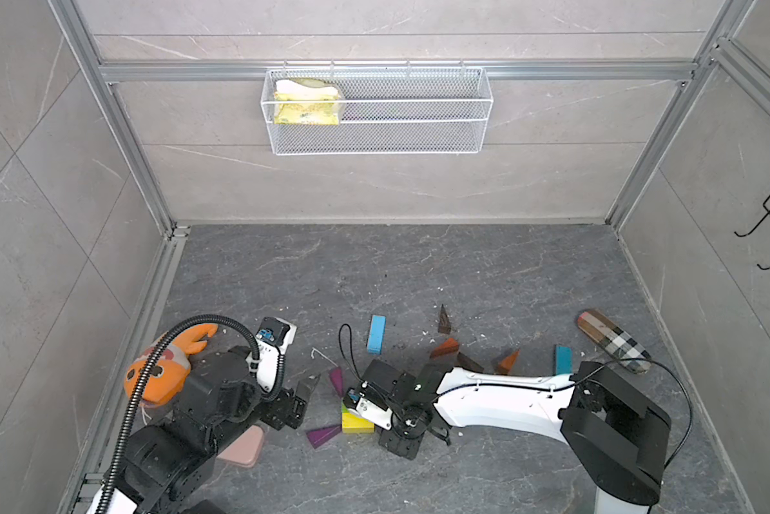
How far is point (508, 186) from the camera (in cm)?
117.8
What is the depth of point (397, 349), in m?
1.00
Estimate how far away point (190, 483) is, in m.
0.49
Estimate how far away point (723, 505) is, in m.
0.80
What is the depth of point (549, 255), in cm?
117.1
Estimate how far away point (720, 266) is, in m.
0.92
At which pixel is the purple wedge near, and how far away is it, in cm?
(318, 436), 85.8 cm
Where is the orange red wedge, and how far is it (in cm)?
(451, 345), 98.2 cm
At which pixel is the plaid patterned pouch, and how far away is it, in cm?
(620, 346), 96.6 cm
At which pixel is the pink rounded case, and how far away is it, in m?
(246, 451), 0.839 m
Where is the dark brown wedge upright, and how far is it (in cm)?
(444, 326), 100.4 cm
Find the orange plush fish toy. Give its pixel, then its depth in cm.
(174, 365), 88.4 cm
